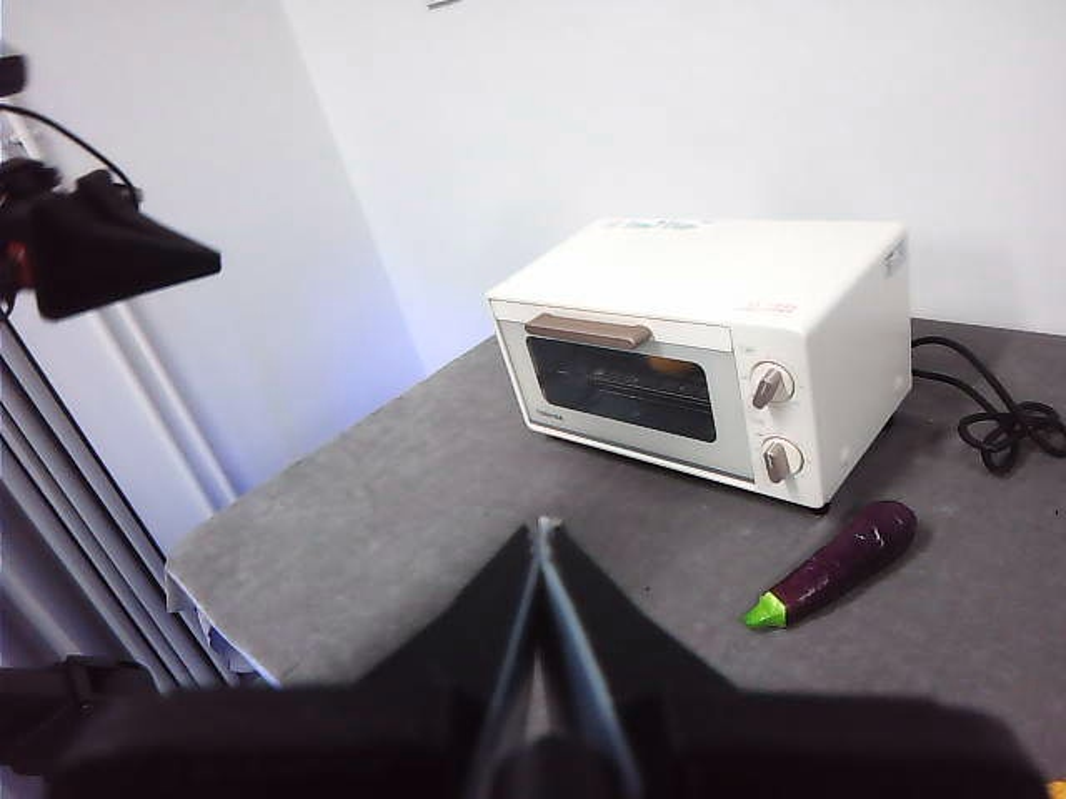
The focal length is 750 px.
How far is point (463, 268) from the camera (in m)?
1.537
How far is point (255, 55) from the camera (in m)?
1.478
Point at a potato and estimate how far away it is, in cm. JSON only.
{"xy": [665, 360], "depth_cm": 68.1}
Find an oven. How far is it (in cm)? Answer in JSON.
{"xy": [715, 275], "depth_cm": 69.1}
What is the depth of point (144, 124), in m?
1.383
